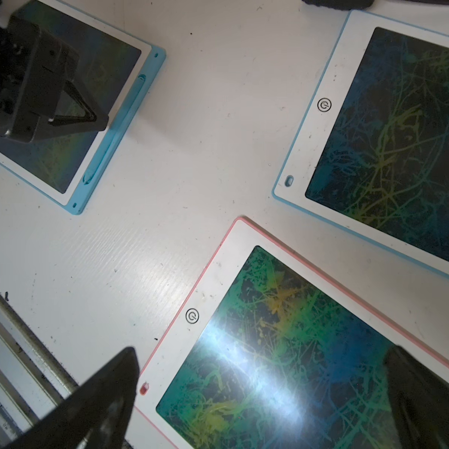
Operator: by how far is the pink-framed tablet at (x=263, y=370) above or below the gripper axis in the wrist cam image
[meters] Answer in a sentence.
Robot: The gripper's vertical error to the pink-framed tablet at (x=263, y=370), expressed in its own frame, is 0.113 meters down.
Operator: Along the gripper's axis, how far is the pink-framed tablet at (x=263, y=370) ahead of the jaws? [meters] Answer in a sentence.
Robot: The approach depth from the fingertips to the pink-framed tablet at (x=263, y=370) is about 0.076 meters.
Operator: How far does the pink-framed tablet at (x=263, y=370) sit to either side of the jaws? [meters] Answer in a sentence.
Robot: The side offset from the fingertips to the pink-framed tablet at (x=263, y=370) works out to 0.007 meters right.
